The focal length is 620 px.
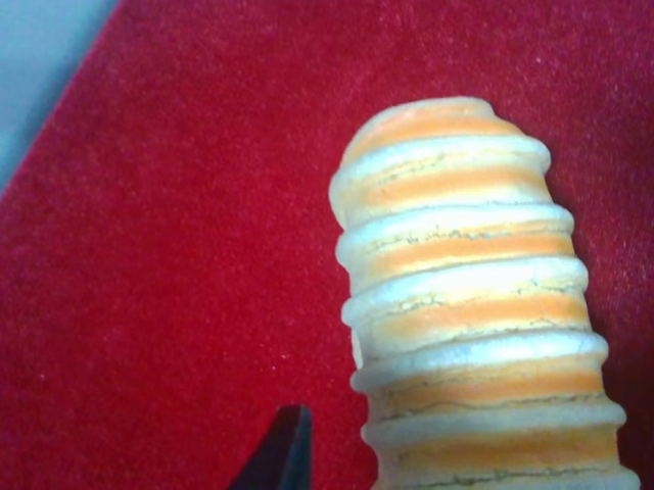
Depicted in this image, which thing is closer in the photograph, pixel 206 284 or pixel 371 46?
pixel 206 284

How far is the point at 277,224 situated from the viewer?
0.191m

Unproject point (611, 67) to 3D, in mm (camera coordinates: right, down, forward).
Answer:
(86, -56, 193)

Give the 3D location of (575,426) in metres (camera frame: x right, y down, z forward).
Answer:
(0.050, 0.037, 0.130)

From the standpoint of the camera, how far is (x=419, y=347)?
13.6 centimetres

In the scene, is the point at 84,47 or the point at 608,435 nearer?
the point at 608,435

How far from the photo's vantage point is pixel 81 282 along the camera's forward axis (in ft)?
0.637

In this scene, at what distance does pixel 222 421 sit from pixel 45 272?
7.6 centimetres

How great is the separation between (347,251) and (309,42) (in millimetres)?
92

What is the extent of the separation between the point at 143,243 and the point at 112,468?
6.6cm

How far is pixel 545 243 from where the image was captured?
0.145m

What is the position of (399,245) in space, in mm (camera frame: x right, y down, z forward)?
(15, 0, 145)

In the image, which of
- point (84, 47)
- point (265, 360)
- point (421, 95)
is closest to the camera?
point (265, 360)

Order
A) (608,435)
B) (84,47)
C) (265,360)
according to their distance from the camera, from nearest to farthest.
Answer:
(608,435) < (265,360) < (84,47)

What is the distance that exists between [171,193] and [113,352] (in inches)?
2.07

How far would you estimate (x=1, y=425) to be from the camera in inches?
7.22

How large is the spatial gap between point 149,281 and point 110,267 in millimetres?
14

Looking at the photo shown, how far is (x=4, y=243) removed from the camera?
8.02 inches

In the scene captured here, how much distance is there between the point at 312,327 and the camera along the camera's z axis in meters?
0.178

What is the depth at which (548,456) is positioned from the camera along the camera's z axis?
12.7 cm

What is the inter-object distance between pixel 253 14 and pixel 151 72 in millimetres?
41

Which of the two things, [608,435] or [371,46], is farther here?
[371,46]

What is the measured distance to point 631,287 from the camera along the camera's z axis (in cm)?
17.2
